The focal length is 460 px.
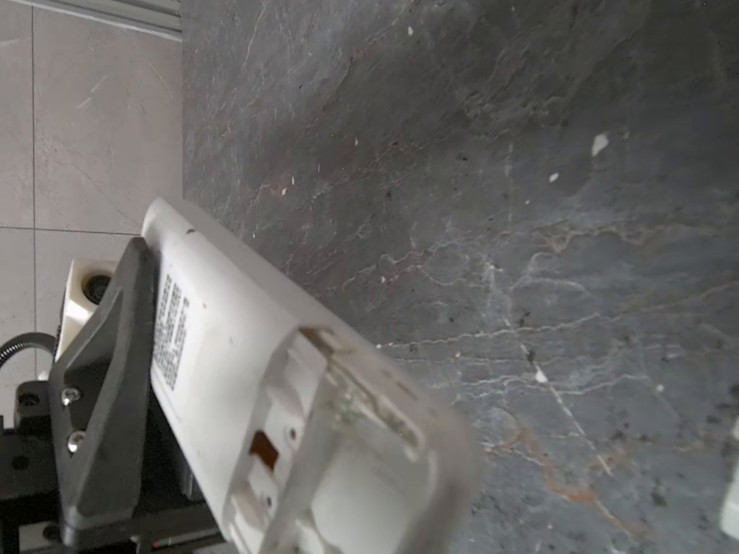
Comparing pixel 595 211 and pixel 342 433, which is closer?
pixel 342 433

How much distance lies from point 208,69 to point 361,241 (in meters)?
0.33

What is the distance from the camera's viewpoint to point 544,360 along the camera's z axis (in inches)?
7.67

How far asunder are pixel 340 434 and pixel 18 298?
1.963 feet

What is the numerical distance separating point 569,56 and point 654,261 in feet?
0.24

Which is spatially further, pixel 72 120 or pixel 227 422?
pixel 72 120

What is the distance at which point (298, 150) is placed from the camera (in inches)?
13.19

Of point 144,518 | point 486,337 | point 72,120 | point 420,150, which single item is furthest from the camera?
point 72,120

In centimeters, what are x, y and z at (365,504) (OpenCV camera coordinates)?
(-0.1, 3.4, 7.5)

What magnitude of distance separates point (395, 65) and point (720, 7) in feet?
0.43

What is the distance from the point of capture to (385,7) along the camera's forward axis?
0.880 feet

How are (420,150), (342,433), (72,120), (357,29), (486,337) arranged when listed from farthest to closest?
1. (72,120)
2. (357,29)
3. (420,150)
4. (486,337)
5. (342,433)

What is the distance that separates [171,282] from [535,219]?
14.1cm

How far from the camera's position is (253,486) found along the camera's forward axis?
91 millimetres

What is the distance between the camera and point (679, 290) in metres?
0.17

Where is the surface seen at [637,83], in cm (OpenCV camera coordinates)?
(7.9, -5.6, 17.7)

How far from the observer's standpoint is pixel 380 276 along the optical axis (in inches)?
10.50

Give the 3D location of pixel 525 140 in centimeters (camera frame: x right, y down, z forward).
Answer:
(5.6, -4.9, 20.4)

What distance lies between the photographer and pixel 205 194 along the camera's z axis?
0.49 m

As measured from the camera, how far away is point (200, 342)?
0.11 meters

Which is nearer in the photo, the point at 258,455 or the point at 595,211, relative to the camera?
the point at 258,455

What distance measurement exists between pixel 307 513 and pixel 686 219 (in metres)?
0.14

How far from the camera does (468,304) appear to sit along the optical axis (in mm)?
221
